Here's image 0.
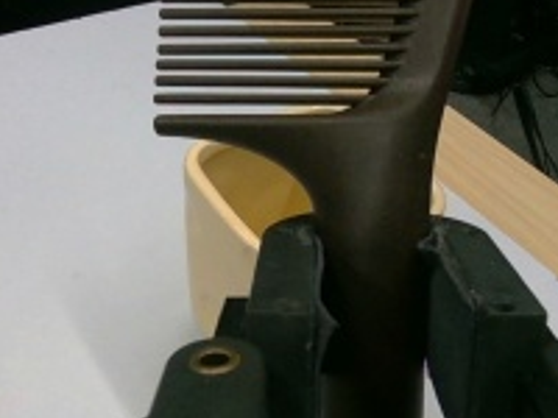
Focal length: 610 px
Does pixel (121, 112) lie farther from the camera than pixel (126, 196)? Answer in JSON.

{"estimate": true}

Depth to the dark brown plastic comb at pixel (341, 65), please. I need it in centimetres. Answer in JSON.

{"estimate_cm": 8.0}

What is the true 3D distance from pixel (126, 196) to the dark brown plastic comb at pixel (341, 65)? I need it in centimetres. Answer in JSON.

{"estimate_cm": 30.8}

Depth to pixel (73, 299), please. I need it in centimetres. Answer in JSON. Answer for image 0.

{"estimate_cm": 31.7}

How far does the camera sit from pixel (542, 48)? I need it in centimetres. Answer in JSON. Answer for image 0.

{"estimate_cm": 161.9}

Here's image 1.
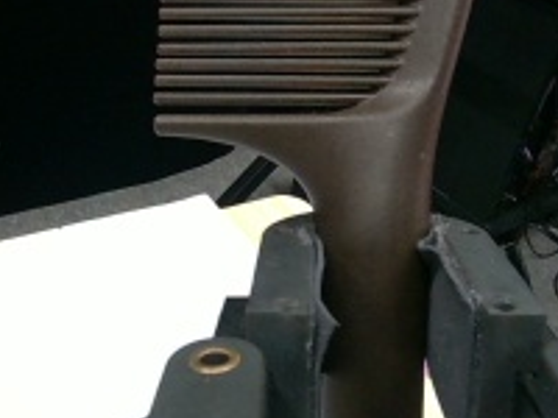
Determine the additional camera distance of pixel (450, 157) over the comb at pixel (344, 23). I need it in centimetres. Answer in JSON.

{"estimate_cm": 152.9}

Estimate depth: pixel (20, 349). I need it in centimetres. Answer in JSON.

{"estimate_cm": 35.8}

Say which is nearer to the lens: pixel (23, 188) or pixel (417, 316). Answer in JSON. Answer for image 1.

{"estimate": "pixel (417, 316)"}

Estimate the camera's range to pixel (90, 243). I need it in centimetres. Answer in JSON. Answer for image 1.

{"estimate_cm": 44.3}

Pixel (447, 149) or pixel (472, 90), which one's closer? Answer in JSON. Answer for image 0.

{"estimate": "pixel (447, 149)"}

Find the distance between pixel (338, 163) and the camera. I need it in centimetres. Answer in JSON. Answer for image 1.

{"estimate_cm": 8.0}

